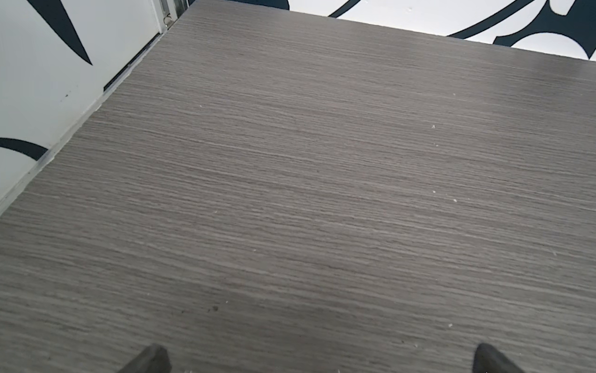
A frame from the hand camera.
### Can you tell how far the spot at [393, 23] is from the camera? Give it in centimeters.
The camera is 39.4 cm from the spot at [393, 23].

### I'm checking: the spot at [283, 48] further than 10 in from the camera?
Yes

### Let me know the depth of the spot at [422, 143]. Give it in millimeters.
The camera is 255 mm from the spot at [422, 143].

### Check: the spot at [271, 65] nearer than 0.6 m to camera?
Yes

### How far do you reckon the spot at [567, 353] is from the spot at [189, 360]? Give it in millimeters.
Roughly 194 mm in a straight line.

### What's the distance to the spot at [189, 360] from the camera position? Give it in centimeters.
The camera is 15.2 cm from the spot at [189, 360].

